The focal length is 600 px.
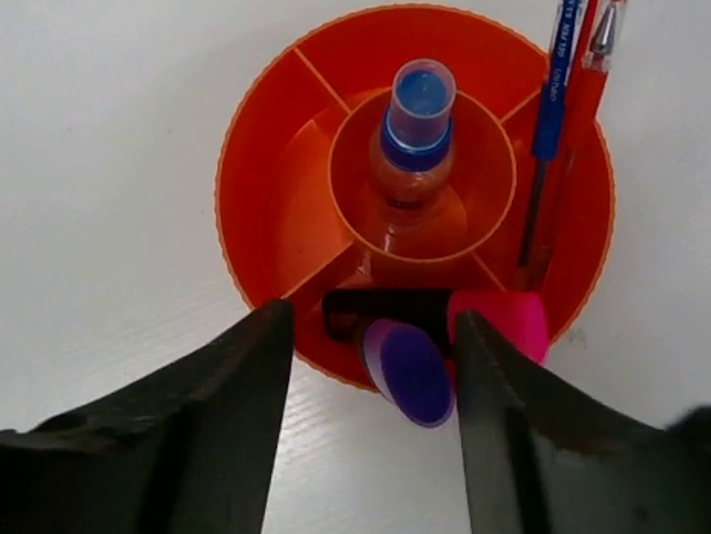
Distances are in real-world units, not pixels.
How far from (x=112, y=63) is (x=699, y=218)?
1.076ft

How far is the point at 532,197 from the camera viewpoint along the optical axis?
0.238 m

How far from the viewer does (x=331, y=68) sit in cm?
25.0

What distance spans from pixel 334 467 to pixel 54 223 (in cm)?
19.1

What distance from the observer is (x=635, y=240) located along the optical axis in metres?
0.309

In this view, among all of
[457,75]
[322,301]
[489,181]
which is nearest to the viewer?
[489,181]

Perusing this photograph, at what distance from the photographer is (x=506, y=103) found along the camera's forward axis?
0.253 metres

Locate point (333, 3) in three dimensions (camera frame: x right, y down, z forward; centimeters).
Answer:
(-1.2, -14.7, 33.2)

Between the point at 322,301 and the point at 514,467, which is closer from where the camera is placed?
the point at 514,467

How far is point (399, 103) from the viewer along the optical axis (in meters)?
0.160

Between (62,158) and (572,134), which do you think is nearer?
(572,134)

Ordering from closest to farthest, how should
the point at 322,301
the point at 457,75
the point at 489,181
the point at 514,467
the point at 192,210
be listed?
the point at 514,467
the point at 489,181
the point at 322,301
the point at 457,75
the point at 192,210

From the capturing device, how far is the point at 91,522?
0.058 metres

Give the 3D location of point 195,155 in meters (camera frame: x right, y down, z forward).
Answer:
(-0.084, -0.059, 0.324)

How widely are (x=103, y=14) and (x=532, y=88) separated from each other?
0.242 meters

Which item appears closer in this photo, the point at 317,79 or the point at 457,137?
the point at 457,137

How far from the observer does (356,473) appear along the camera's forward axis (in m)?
0.299

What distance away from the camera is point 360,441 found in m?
0.301

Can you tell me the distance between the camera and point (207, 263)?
31.6cm

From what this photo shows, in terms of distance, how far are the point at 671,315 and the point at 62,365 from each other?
31.2cm

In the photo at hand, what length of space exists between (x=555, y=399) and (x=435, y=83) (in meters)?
0.101

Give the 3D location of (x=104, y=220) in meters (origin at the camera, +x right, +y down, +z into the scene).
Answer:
(-0.130, -0.025, 0.321)

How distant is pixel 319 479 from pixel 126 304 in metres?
0.131
